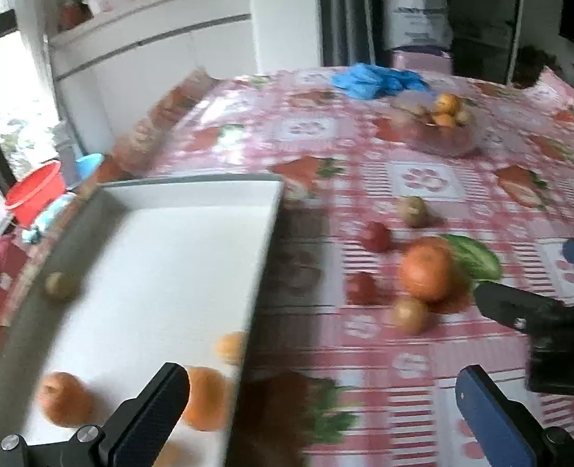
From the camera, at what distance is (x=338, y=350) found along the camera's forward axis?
190mm

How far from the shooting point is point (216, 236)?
0.907ft

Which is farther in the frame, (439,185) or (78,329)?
(439,185)

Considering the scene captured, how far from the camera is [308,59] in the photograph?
1.232m

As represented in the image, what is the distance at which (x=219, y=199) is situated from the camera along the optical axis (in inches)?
11.84

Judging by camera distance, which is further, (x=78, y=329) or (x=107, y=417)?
(x=78, y=329)

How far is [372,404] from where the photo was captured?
0.528 ft

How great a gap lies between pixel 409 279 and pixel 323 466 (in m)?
0.128

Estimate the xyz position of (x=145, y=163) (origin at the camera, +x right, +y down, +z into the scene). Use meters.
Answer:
(-0.196, -0.100, 0.407)

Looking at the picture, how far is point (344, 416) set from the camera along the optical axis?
0.158 meters

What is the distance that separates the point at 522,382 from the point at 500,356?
0.025 metres

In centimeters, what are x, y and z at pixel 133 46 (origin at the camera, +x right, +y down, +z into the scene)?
(-77.0, -93.4, 125.4)

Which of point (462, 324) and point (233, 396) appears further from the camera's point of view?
point (462, 324)

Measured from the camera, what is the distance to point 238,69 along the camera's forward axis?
4.491 ft

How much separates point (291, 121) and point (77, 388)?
1.336 ft

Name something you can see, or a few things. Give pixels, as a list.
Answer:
- tray (261,248)

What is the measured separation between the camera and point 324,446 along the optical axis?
5.78 inches

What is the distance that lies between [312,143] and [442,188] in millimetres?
166
